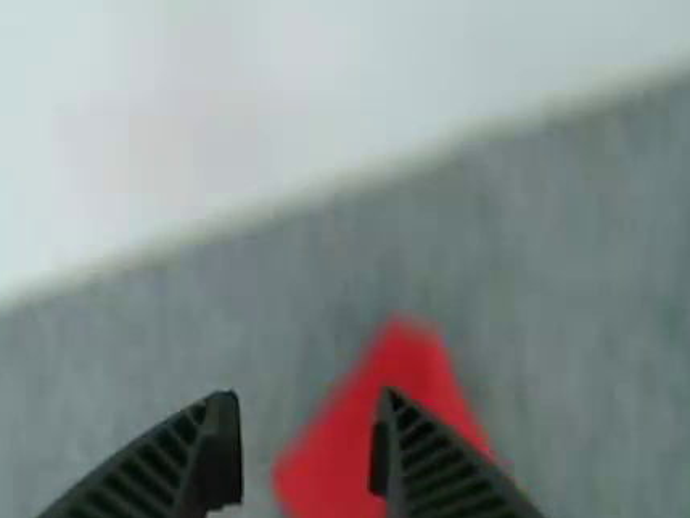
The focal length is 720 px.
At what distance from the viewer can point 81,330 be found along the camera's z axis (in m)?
0.366

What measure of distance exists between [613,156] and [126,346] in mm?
298

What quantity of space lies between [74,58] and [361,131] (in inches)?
6.33

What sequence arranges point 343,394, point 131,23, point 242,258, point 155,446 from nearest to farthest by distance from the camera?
point 155,446
point 131,23
point 343,394
point 242,258

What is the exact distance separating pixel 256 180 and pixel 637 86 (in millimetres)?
254

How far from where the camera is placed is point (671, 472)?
32.6 centimetres

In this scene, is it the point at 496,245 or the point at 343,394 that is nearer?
the point at 343,394

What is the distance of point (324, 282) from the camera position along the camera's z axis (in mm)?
386

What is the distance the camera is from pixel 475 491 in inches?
4.02

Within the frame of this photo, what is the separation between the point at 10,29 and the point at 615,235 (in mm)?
313

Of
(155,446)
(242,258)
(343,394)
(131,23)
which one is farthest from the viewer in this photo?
(242,258)

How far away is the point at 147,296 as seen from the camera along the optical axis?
1.243 ft

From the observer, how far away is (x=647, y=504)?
31.8 cm

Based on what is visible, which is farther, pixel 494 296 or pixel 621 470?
pixel 494 296

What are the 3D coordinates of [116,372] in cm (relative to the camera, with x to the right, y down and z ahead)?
(-11.3, 5.6, 35.1)

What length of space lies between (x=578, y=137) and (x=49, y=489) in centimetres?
35.3

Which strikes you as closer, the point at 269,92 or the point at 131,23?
the point at 131,23

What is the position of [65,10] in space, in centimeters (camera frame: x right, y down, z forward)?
(-10.7, -9.5, 27.7)

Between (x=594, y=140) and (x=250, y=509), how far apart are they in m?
0.296

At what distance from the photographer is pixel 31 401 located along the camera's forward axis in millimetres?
341

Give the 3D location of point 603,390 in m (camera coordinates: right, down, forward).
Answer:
(0.121, 0.062, 0.350)

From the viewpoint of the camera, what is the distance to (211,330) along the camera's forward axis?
36.7 cm

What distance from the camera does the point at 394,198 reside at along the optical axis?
424mm
